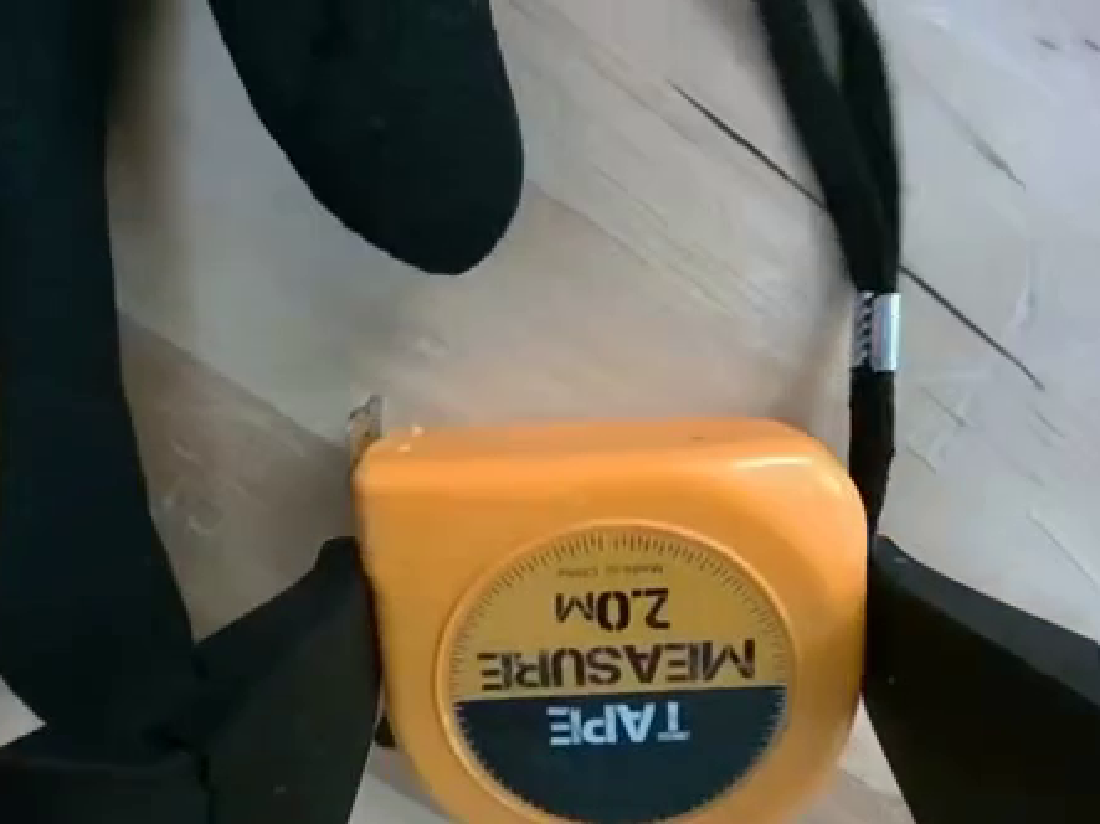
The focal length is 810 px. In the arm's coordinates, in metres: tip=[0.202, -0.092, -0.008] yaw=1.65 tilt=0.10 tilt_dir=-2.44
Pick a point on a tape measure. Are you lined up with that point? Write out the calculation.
Tape measure: pixel (617, 559)
Where the gripper would land: (631, 585)
Error right in the picture ~ -0.003 m
Error up in the picture ~ 0.012 m
Picture right, in the arm's axes = (cos(yaw), sin(yaw)) = (cos(1.65), sin(1.65)) = (-0.079, 0.997)
Picture up, in the arm's axes = (-sin(yaw), cos(yaw)) = (-0.997, -0.079)
Move = error right * picture right + error up * picture up = -0.003 * (-0.079, 0.997) + 0.012 * (-0.997, -0.079) = (-0.012, -0.004) m
New position = tip + move = (0.202, -0.092) + (-0.012, -0.004) = (0.190, -0.096) m
Distance to move = sqrt((-0.012)**2 + (-0.004)**2) = 0.013 m
Lined up (within 0.02 m)? 0.013 < 0.02, so yes
